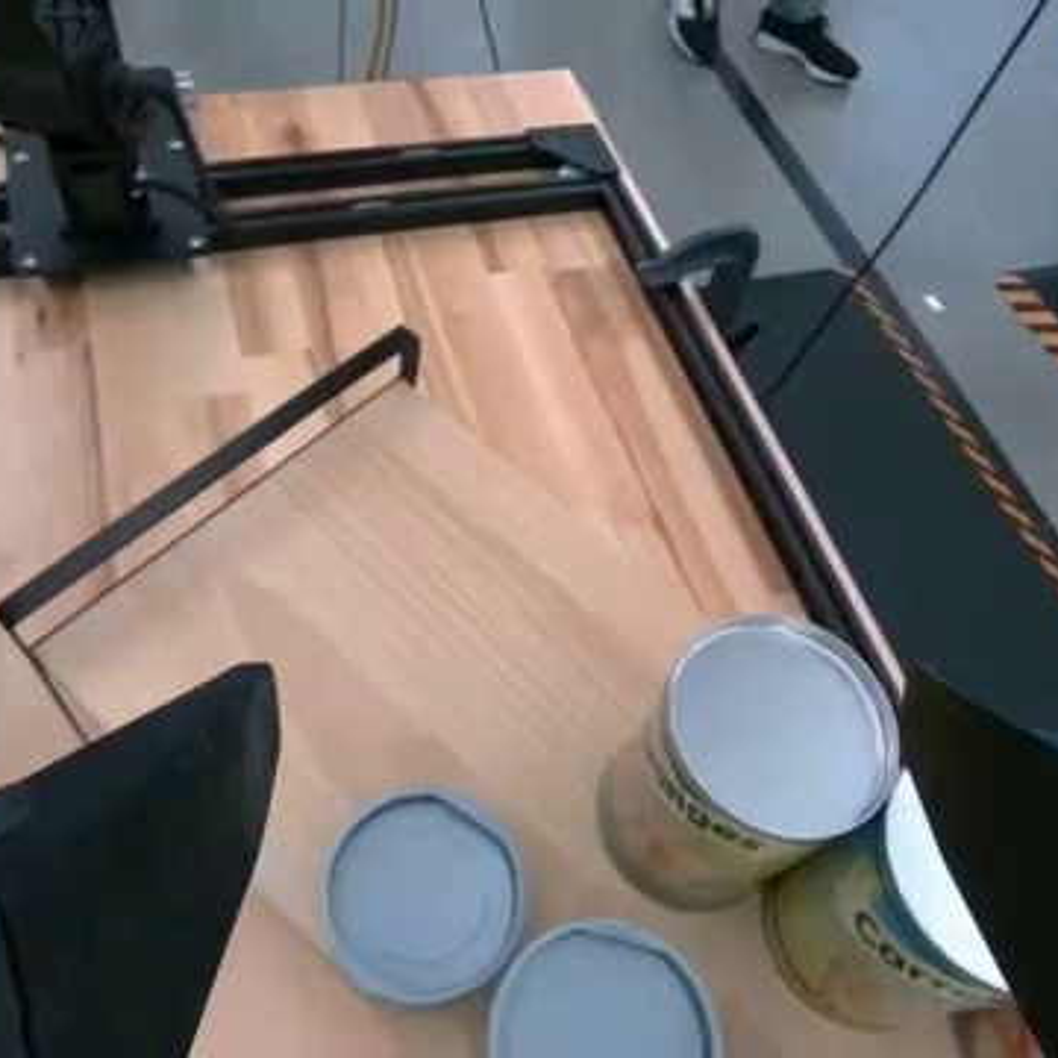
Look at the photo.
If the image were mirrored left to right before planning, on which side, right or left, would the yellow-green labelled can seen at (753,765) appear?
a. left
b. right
a. left
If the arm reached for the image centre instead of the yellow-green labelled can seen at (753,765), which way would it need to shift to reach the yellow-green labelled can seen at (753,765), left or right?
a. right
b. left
a. right
